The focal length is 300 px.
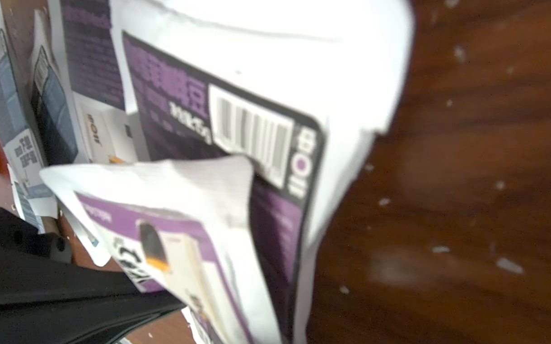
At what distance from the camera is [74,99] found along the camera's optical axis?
0.487 ft

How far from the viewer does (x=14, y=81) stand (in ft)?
0.650

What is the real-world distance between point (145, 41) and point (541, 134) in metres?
0.089

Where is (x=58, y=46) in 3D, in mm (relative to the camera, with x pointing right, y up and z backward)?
(-107, 58, -147)

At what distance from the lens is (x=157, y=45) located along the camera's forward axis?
0.072 metres

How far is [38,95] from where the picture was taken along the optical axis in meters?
0.187

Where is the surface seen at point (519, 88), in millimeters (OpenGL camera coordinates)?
(50, 16, -68)

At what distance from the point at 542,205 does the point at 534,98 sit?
2.1cm

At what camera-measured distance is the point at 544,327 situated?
2.83 inches

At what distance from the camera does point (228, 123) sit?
0.221ft

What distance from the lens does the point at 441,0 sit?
7.3cm

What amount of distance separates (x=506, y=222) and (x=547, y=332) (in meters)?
0.025

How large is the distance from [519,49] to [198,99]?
67mm

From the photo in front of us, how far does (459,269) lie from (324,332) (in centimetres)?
5.1

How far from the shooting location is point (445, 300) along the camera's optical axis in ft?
0.272

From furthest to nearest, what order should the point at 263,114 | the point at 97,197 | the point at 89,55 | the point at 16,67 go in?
1. the point at 16,67
2. the point at 89,55
3. the point at 97,197
4. the point at 263,114

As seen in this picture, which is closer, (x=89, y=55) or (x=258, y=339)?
(x=258, y=339)

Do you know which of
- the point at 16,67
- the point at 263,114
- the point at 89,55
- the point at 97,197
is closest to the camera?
the point at 263,114

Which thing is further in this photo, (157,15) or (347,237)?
(347,237)

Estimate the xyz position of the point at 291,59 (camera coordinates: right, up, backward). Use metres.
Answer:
(0.003, 0.020, -0.061)

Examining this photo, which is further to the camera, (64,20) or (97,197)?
(64,20)

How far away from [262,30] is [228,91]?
0.013 metres

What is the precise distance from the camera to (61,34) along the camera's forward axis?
143 mm
